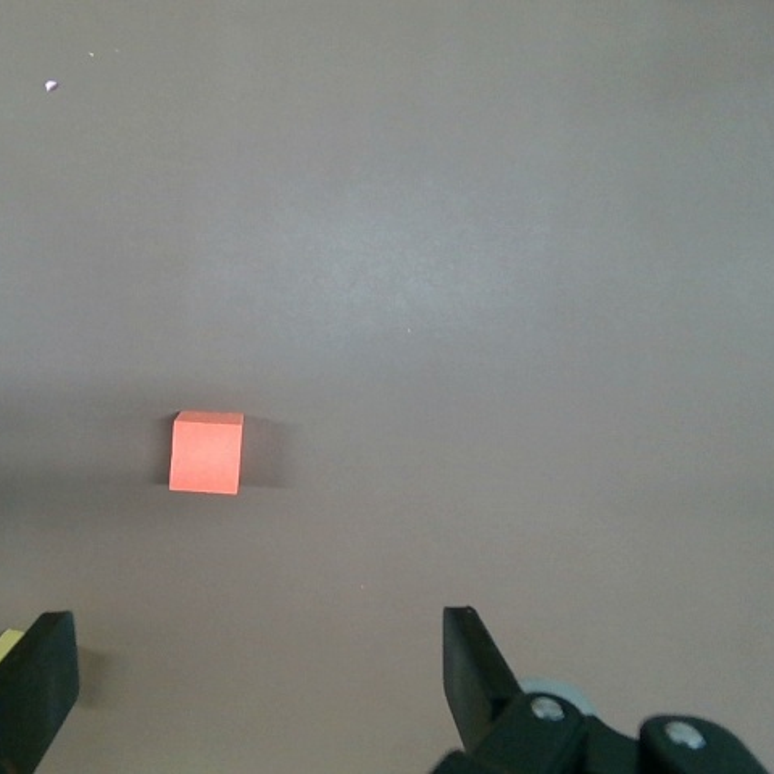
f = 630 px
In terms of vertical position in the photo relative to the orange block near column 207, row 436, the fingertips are further down.
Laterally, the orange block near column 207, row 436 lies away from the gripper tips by 6.7 centimeters left.
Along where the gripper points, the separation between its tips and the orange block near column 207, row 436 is 37.5 centimeters.
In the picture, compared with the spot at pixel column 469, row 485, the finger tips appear lower.
